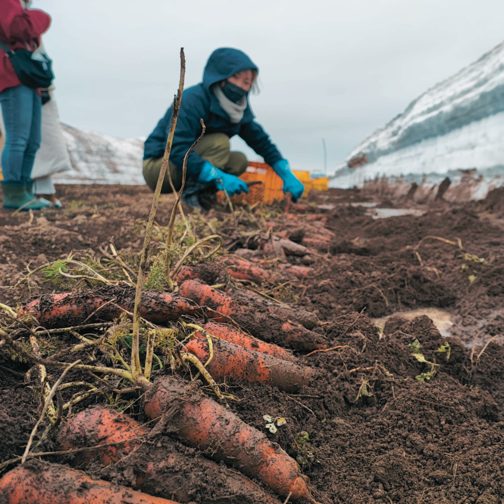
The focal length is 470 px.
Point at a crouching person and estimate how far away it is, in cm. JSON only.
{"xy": [218, 132], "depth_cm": 273.2}
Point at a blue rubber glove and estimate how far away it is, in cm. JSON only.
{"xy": [225, 177], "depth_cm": 248.9}
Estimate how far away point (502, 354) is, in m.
1.449
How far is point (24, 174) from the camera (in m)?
2.883
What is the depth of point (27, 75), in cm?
263.7
